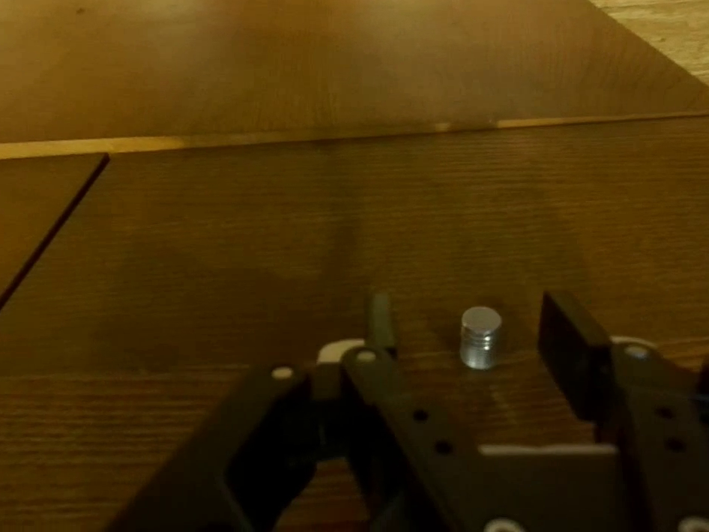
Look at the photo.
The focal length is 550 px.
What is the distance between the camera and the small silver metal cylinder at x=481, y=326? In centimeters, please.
17.0
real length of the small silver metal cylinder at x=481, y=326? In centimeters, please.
2.0
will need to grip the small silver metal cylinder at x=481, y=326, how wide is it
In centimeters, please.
1.2
